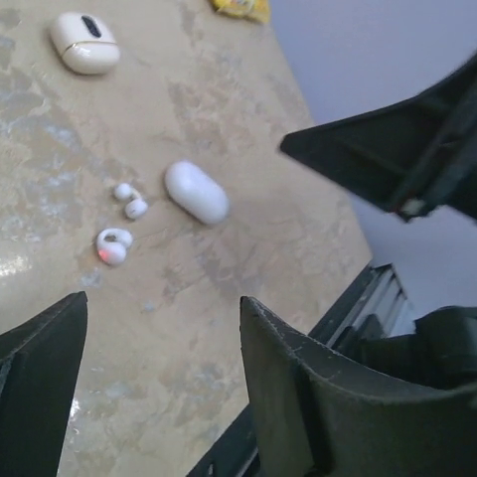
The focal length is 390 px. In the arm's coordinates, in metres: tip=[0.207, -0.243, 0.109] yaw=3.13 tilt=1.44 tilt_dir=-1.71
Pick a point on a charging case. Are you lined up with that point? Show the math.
Charging case: pixel (84, 44)
Where the gripper would land if lowered vertically: (43, 354)
Error right in the image ≈ -0.027 m (measured in the arm's xy plane; from this camera angle, the point appears right of the landing spot)
Error up in the image ≈ 0.210 m
Image right, in the arm's axes = (cos(yaw), sin(yaw)) = (cos(3.13), sin(3.13)) = (-1.000, 0.012)
Image up, in the arm's axes = (-sin(yaw), cos(yaw)) = (-0.012, -1.000)
Move = error right × image right + error up × image up = -0.027 × (-1.000, 0.012) + 0.210 × (-0.012, -1.000) = (0.024, -0.210) m
Goal = tip + move = (0.207, -0.243) + (0.024, -0.210) = (0.231, -0.453) m
Distance to move = √(0.024² + (-0.210)²) = 0.211 m
Lined up (within 0.02 m)? 0.211 ≥ 0.02, so no
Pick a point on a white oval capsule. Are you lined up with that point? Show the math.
White oval capsule: pixel (191, 188)
Where the gripper would land if lowered vertically: (43, 354)
Error right in the image ≈ 0.085 m
Error up in the image ≈ 0.143 m
Image right, in the arm's axes = (cos(yaw), sin(yaw)) = (cos(3.13), sin(3.13)) = (-1.000, 0.012)
Image up, in the arm's axes = (-sin(yaw), cos(yaw)) = (-0.012, -1.000)
Move = error right × image right + error up × image up = 0.085 × (-1.000, 0.012) + 0.143 × (-0.012, -1.000) = (-0.087, -0.142) m
Goal = tip + move = (0.207, -0.243) + (-0.087, -0.142) = (0.120, -0.385) m
Distance to move = √((-0.087)² + (-0.142)²) = 0.167 m
Lined up (within 0.02 m)? 0.167 ≥ 0.02, so no
